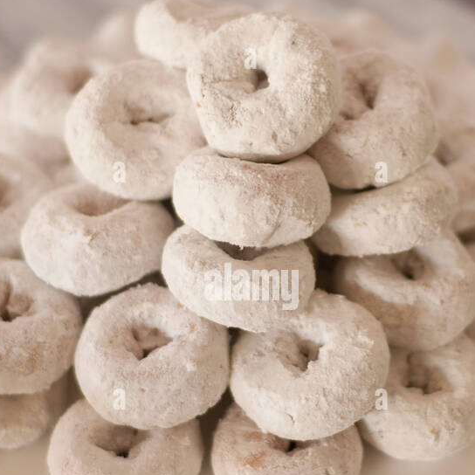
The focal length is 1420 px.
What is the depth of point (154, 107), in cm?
56.1
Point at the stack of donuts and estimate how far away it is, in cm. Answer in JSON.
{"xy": [246, 257], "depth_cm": 53.1}
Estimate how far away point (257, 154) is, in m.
0.516
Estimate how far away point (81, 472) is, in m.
0.531
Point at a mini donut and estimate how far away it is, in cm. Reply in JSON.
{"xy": [312, 369], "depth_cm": 52.8}
